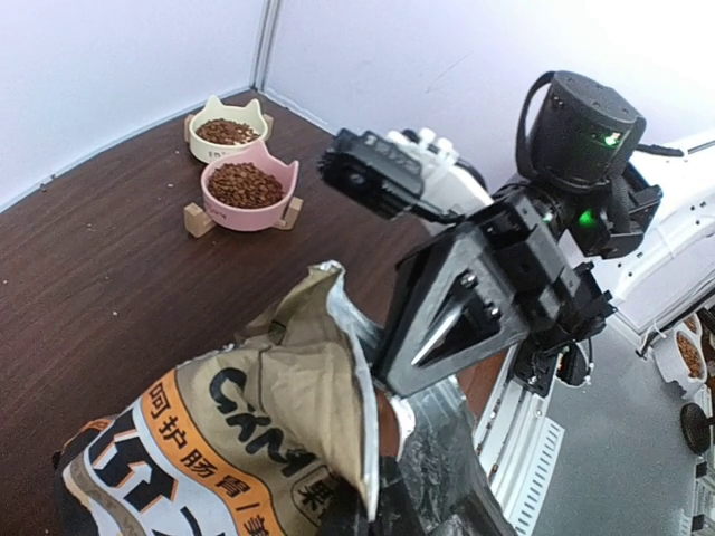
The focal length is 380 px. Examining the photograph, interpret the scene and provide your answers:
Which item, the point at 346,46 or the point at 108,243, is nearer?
the point at 108,243

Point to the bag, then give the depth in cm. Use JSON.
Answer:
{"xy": [223, 447], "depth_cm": 10.0}

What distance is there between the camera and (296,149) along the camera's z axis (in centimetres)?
63.9

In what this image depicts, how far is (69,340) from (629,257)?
0.659 m

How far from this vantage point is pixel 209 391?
0.338 feet

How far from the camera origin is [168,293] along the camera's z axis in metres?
0.402

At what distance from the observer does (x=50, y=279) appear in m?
0.353

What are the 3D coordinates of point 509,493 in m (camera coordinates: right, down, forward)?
(0.169, 0.253, 0.374)

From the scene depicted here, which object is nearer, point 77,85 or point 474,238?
point 474,238

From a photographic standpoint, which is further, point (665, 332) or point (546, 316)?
point (665, 332)

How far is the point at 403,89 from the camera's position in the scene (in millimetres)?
637

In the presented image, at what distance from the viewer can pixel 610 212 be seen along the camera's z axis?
0.231 metres

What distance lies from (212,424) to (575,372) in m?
0.567

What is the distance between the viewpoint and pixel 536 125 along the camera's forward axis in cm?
20.5

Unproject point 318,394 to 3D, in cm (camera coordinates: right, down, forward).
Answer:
(-1.2, 2.8, 8.8)

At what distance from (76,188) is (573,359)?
0.820 metres

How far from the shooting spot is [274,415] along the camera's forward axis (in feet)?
0.318

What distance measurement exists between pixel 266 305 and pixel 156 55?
1.615 ft
